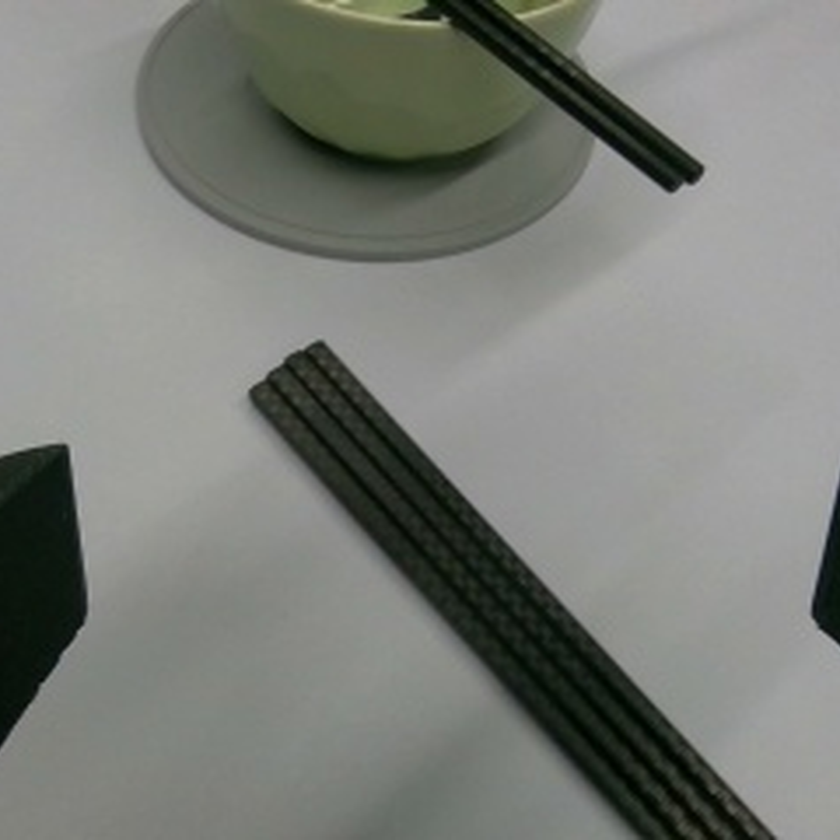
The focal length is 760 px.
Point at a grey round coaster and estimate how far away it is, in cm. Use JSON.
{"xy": [323, 201], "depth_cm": 23.5}
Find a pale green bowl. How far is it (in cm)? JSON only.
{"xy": [379, 78], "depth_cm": 19.4}
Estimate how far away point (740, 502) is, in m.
0.196
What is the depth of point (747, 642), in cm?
17.8
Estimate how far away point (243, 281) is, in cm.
22.3
